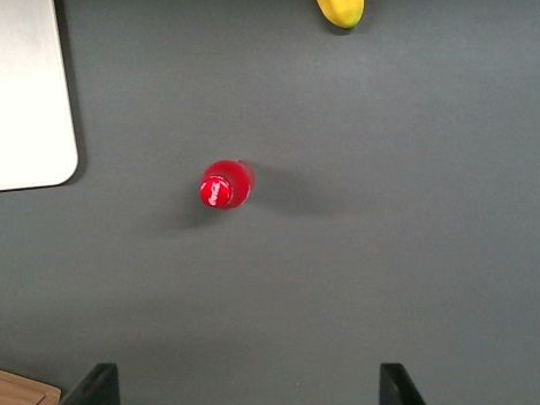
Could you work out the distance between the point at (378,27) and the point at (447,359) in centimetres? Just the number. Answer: 45.6
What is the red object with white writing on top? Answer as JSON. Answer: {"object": "bottle"}
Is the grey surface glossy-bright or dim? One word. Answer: Dim
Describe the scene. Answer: A camera looks down on a plain grey surface with a red-capped bottle standing near the middle. A yellow object is partly visible at the top edge, a pale rounded-corner panel is at the upper left, and a piece of brown wood-like material is at the lower left. Two dark gripper tips show at the bottom edge.
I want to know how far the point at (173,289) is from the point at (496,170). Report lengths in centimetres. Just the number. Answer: 45.5
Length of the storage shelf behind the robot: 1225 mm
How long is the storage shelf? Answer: The storage shelf is 1225 mm long.
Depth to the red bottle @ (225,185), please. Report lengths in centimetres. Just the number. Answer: 46.5
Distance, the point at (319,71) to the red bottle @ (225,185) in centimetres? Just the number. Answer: 20.5
